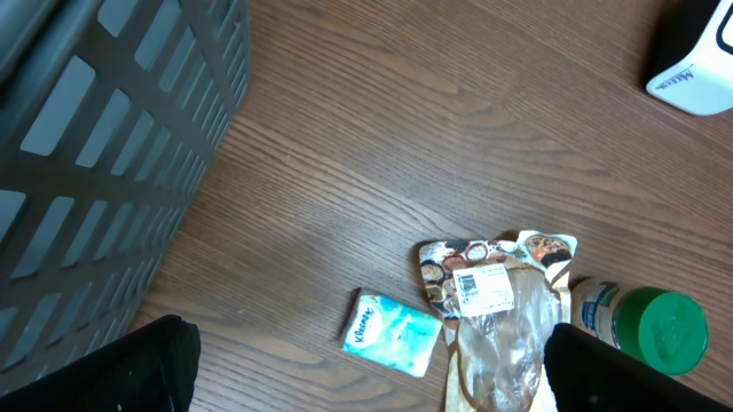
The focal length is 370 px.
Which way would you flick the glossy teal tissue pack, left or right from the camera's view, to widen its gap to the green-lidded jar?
left
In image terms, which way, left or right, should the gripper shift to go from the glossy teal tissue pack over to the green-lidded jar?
right
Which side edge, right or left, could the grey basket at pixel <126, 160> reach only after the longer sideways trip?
right
